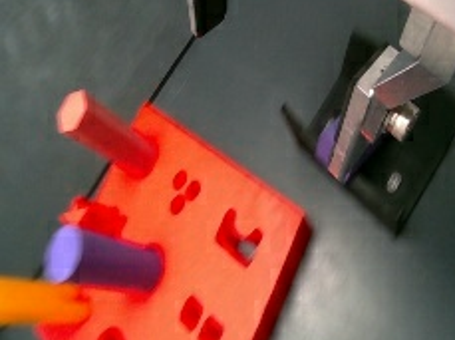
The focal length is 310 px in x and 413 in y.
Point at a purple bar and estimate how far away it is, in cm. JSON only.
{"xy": [72, 255], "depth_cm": 22.9}
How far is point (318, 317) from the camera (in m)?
0.294
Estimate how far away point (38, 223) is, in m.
0.431
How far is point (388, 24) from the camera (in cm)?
35.0
